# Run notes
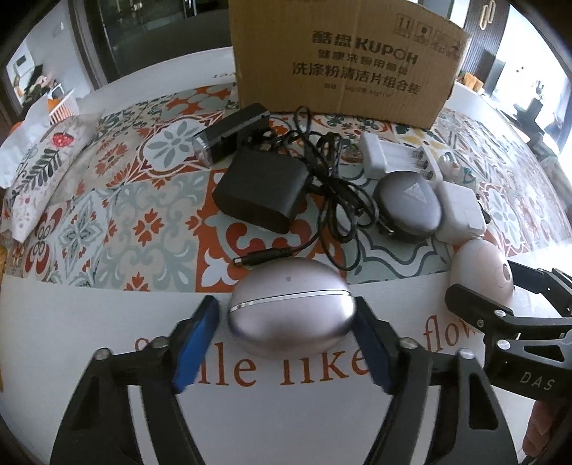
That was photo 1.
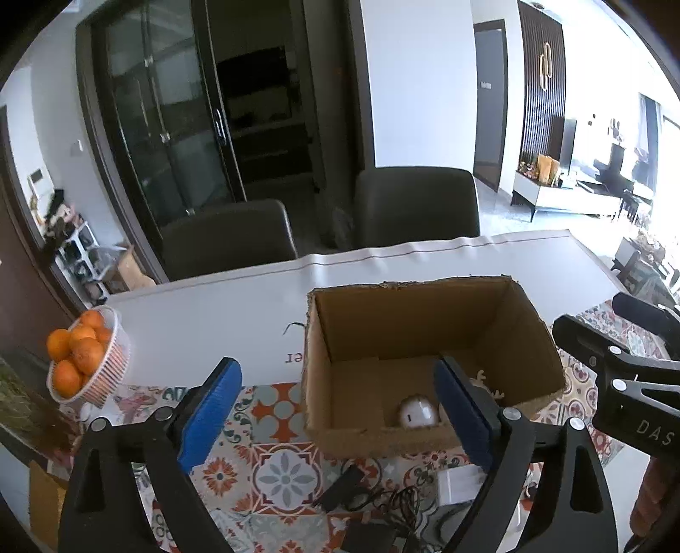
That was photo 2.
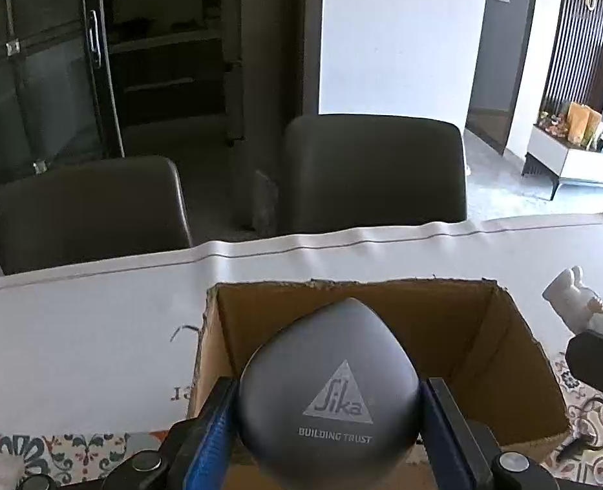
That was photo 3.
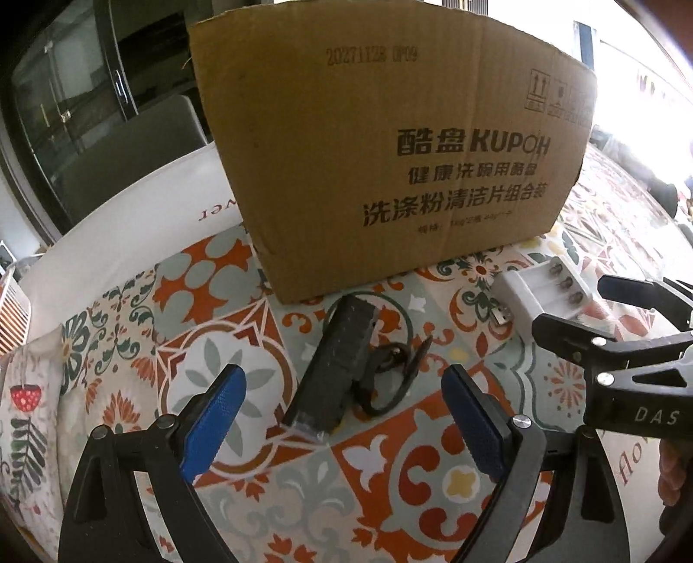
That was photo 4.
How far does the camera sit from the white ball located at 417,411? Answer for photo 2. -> Depth: 10.8 inches.
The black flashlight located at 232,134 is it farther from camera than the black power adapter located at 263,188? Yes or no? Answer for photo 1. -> Yes
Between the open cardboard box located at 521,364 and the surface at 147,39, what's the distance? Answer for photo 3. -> The distance is about 129.4 inches.
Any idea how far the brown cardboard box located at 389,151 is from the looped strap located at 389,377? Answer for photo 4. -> It's about 4.2 inches.
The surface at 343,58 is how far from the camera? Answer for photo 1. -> 5.5 inches, roughly.
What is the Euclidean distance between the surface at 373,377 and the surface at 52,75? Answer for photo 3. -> It comes to 61.7 inches.
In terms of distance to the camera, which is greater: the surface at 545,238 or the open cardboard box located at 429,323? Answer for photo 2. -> The more distant is the surface at 545,238.
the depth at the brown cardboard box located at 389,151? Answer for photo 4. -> Roughly 3.8 inches.
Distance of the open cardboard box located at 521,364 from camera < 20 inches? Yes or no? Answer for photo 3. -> Yes
